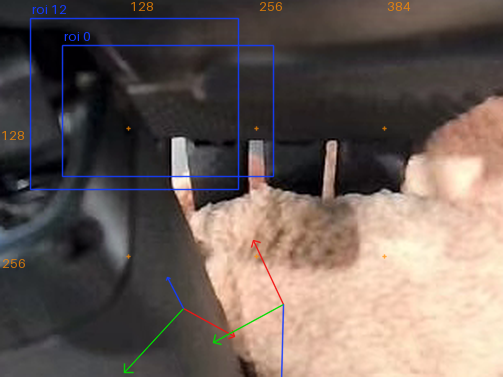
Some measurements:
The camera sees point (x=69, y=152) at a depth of 7.0 cm.
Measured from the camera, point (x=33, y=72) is 6.6 cm away.
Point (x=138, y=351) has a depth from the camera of 7.8 cm.
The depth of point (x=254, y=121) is 7.9 cm.
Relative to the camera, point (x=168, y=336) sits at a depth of 8.2 cm.
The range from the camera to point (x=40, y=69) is 6.7 cm.
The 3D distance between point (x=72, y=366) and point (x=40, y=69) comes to 4.3 cm.
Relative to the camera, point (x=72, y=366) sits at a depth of 7.3 cm.
